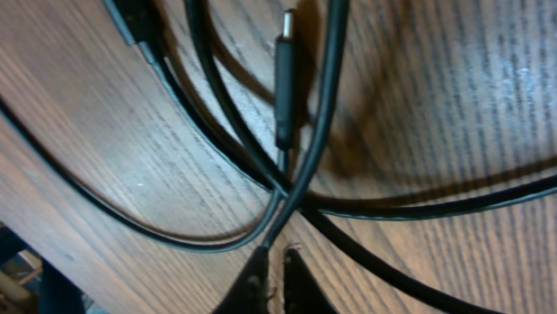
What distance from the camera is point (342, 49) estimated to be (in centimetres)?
8.0

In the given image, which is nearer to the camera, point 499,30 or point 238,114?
point 499,30

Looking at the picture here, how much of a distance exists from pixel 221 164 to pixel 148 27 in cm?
5.4

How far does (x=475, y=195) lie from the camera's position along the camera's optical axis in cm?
9.4

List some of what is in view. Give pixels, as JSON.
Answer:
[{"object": "strand", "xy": [207, 248]}]

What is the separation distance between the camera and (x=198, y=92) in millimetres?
102

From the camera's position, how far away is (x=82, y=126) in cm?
13.0

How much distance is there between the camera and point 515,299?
11.3 centimetres

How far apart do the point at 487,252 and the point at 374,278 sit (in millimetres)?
46

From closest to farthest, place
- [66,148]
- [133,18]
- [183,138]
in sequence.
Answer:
[133,18]
[183,138]
[66,148]

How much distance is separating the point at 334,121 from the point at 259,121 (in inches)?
1.03

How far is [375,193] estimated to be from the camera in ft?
0.343

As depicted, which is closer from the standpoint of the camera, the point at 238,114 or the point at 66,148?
the point at 238,114

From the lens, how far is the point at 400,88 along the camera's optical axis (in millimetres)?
83

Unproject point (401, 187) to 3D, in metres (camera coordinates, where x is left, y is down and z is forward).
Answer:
(-0.042, 0.011, 0.100)

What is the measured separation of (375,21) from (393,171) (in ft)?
0.156

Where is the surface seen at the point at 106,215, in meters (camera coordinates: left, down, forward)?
(0.097, 0.033, 0.164)

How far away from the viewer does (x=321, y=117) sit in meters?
0.090
